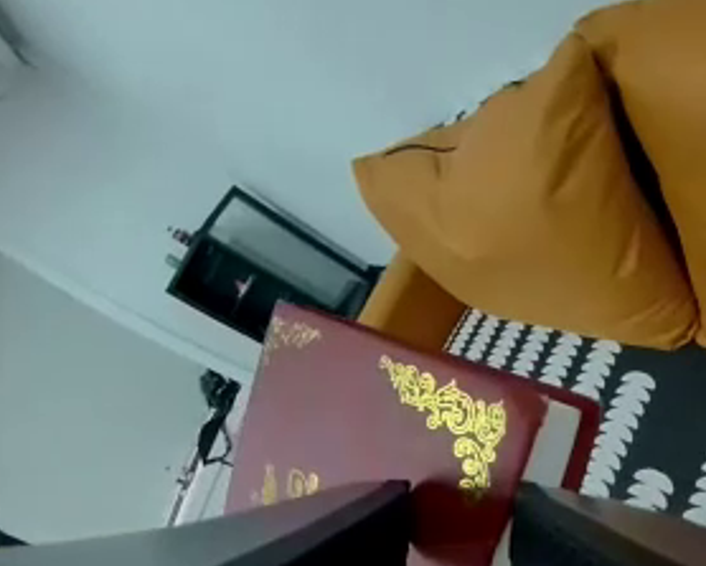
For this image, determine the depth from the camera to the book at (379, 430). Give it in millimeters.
Roughly 119mm.
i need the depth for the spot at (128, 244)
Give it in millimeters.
2286mm, roughly.
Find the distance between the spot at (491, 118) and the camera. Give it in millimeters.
It's 320mm away.
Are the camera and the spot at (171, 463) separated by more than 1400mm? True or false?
True.
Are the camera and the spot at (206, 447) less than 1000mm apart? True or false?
False.
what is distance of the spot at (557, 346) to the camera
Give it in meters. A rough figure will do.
The depth is 0.51m.
